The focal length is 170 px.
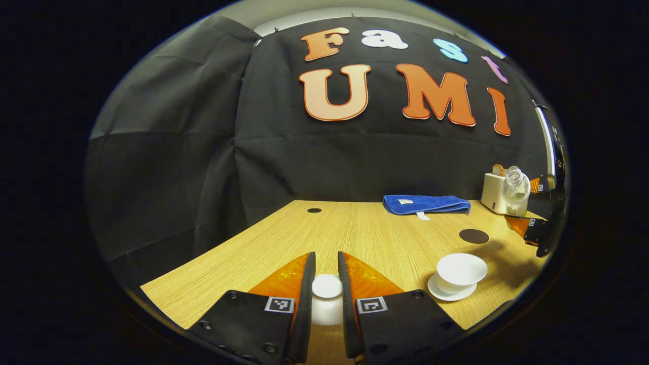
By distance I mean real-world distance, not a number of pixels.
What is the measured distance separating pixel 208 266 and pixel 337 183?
605 mm

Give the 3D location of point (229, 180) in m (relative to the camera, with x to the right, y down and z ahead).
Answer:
(-0.417, -0.026, 0.625)

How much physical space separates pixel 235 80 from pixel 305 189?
2.370 feet

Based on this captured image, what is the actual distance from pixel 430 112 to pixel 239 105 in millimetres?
861

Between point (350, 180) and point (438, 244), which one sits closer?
point (438, 244)

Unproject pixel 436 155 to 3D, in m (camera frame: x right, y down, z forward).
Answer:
(0.474, -0.145, 0.564)

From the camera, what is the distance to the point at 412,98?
513 mm

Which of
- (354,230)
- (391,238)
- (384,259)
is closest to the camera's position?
(384,259)

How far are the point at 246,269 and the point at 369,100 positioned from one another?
2.451ft

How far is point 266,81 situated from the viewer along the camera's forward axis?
0.610 meters

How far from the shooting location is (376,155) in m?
0.641

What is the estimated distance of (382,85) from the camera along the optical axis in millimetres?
535

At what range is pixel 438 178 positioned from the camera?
0.589 m

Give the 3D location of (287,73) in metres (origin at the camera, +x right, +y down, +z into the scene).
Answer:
(-0.190, -0.637, 0.616)

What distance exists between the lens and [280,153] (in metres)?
0.704

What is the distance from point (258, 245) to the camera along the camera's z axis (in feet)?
1.116

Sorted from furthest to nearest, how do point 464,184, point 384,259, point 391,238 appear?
point 464,184, point 391,238, point 384,259

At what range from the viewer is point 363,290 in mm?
79

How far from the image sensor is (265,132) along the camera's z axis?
0.668 meters

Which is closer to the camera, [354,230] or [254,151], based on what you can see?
[354,230]

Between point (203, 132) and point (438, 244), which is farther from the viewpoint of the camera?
point (203, 132)

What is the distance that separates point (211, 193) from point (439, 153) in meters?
0.952

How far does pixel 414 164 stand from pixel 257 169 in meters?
0.696
